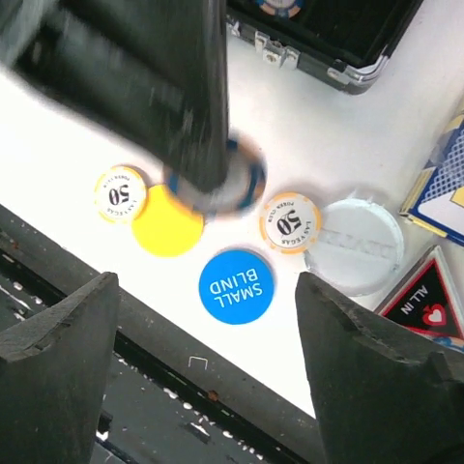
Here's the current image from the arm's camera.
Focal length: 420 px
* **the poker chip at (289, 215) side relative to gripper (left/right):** right
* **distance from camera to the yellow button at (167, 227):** 28.2 cm
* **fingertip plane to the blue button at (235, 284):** 6.7 cm
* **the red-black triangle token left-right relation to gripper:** right
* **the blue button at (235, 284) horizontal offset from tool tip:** right 1.7 cm
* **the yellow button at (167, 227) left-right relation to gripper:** left
